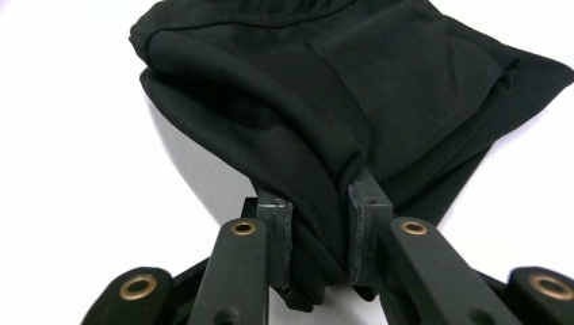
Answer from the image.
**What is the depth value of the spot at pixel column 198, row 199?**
approx. 12.5 cm

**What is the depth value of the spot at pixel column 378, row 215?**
approx. 7.4 cm

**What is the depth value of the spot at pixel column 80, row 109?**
approx. 15.3 cm

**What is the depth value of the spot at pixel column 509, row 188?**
approx. 12.7 cm

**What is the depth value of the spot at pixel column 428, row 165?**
approx. 10.7 cm

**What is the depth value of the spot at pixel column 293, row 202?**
approx. 8.3 cm

